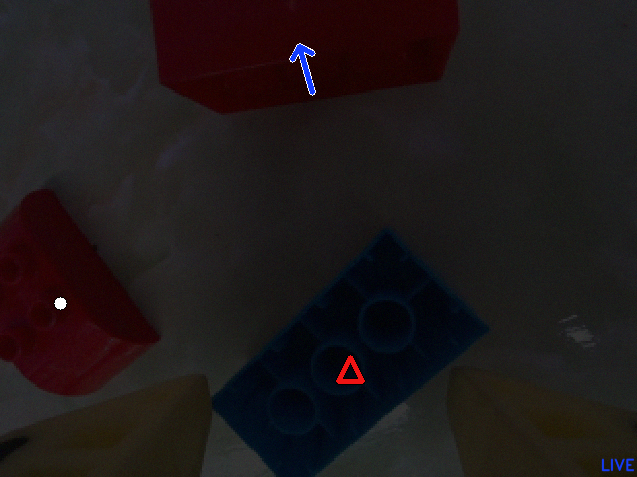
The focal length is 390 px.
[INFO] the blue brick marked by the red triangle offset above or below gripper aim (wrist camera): Up: 5 mm
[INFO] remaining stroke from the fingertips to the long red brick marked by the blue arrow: 19 mm
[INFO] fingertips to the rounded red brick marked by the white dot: 79 mm
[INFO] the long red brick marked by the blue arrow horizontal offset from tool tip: Left: 6 mm
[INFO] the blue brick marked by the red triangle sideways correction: Right: 5 mm
